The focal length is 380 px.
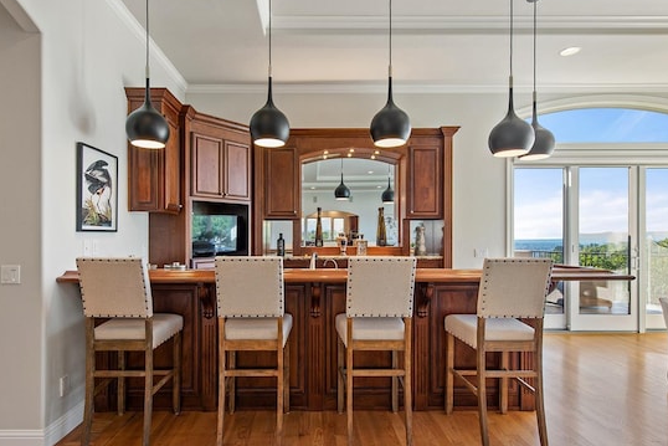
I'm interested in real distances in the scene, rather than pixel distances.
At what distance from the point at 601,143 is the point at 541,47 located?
1.82m

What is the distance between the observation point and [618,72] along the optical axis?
15.2 ft

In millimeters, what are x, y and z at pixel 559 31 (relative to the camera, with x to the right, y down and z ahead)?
(2116, -1794, 3699)

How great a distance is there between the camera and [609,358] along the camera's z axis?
13.0 ft

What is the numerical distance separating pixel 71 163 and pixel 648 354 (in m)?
5.65

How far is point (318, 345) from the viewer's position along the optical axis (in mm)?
2687

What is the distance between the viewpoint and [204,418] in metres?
2.58

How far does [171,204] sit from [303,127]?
200 cm

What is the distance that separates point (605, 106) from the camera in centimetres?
509

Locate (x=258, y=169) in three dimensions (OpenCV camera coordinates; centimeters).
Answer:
(-92, -64, 461)

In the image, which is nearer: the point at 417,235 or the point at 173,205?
the point at 173,205

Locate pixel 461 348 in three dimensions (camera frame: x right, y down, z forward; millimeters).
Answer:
(907, 899, 2720)

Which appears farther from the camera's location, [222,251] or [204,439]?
[222,251]

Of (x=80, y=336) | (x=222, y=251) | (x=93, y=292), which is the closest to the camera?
(x=93, y=292)

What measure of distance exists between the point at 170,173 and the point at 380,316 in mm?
2453

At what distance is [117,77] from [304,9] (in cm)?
172

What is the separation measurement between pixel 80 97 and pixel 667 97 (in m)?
6.54

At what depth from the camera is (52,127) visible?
2322 millimetres

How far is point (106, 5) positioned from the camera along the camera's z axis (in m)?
3.00

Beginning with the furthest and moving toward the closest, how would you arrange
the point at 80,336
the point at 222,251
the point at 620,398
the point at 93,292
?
the point at 222,251, the point at 620,398, the point at 80,336, the point at 93,292

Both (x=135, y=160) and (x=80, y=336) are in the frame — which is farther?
(x=135, y=160)

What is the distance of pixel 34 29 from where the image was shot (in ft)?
7.29

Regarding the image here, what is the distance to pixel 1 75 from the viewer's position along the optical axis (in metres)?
2.21
